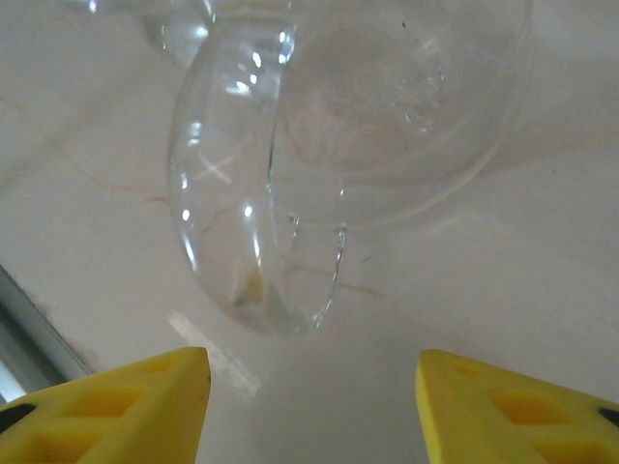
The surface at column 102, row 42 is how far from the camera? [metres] 0.178 m
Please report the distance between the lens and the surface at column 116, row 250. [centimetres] 14.9 cm
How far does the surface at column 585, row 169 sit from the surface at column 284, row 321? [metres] 0.102 m
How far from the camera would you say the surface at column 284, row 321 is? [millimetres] 124 mm
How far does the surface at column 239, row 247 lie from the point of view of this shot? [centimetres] 13.2 cm
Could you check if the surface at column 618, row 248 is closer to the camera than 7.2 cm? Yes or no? no
